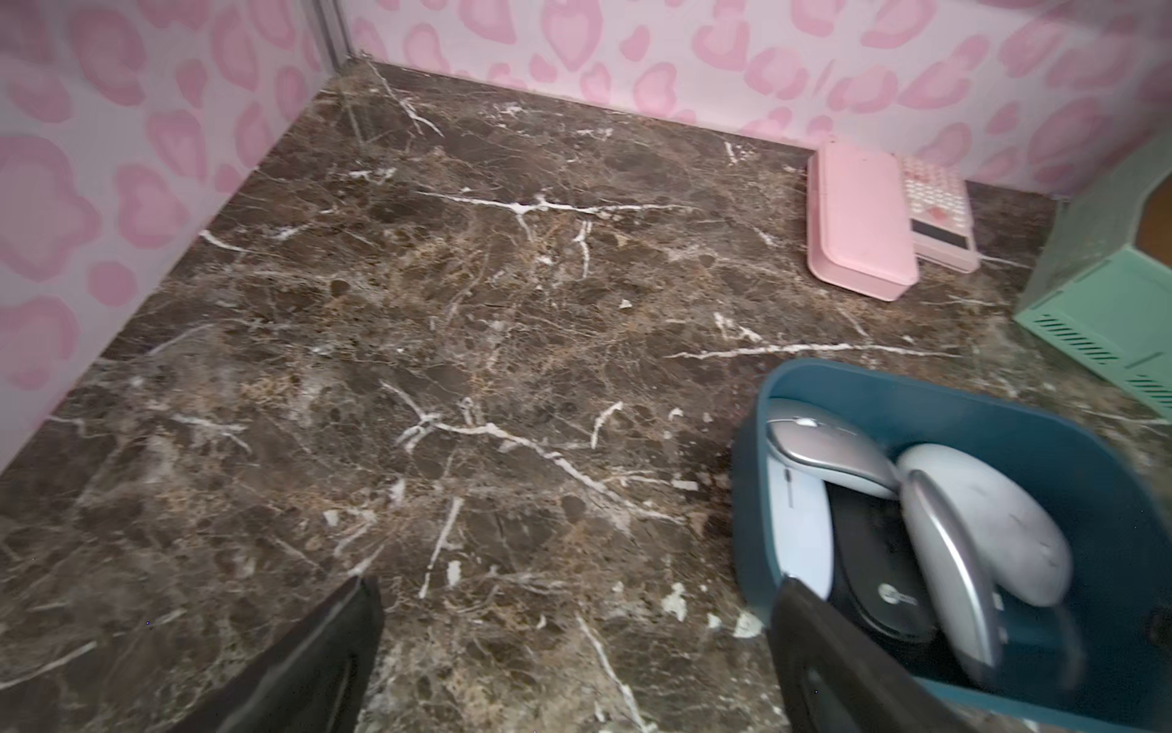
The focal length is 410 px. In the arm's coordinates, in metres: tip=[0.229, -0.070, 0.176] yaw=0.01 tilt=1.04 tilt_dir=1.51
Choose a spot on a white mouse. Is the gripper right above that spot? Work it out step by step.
White mouse: pixel (1023, 545)
Where the gripper would land: (537, 627)
Error right in the picture ≈ 0.297 m
Error up in the picture ≈ 0.040 m
Picture right, in the arm's axes = (cos(yaw), sin(yaw)) = (cos(0.01), sin(0.01)) = (1.000, 0.010)
Picture up, in the arm's axes = (-sin(yaw), cos(yaw)) = (-0.010, 1.000)
Move = error right × picture right + error up × picture up = 0.297 × (1.000, 0.010) + 0.040 × (-0.010, 1.000) = (0.297, 0.043) m
Goal = tip + move = (0.229, -0.070) + (0.297, 0.043) = (0.526, -0.027) m
Distance to move = √(0.297² + 0.043²) = 0.300 m
Lined up (within 0.02 m)? 0.300 ≥ 0.02, so no
